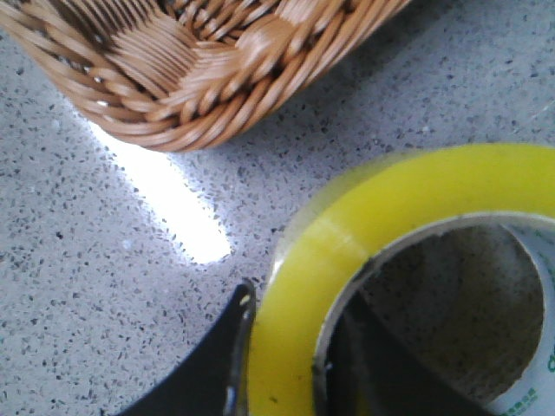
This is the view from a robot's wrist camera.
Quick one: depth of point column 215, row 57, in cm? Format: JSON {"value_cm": 12.9}
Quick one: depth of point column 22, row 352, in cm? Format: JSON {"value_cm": 17.9}
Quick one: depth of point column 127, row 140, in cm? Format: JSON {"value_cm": 11.2}
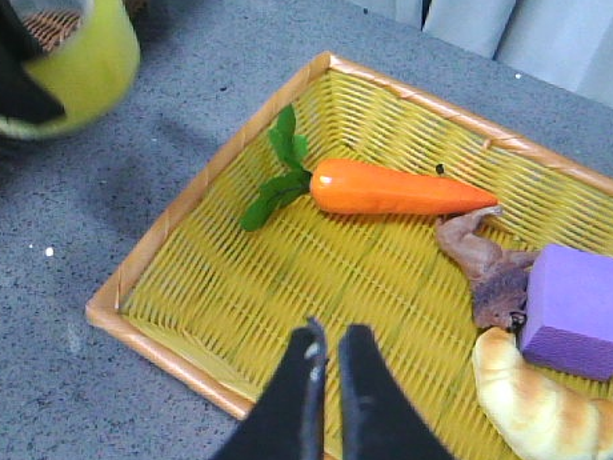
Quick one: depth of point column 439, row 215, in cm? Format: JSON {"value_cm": 49.0}
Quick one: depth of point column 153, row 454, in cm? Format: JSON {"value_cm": 39.6}
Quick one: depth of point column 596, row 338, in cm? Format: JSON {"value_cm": 39.1}
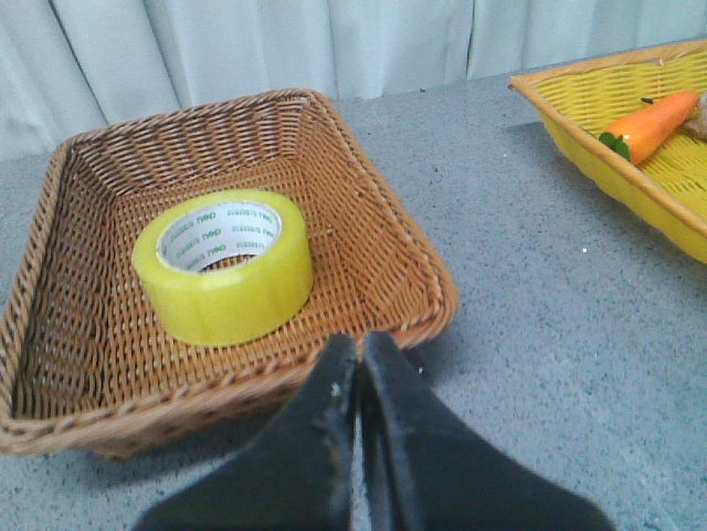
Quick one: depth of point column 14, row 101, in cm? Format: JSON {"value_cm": 57.2}
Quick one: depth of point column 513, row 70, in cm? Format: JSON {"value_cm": 69.3}
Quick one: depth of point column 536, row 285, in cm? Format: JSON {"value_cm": 38.3}
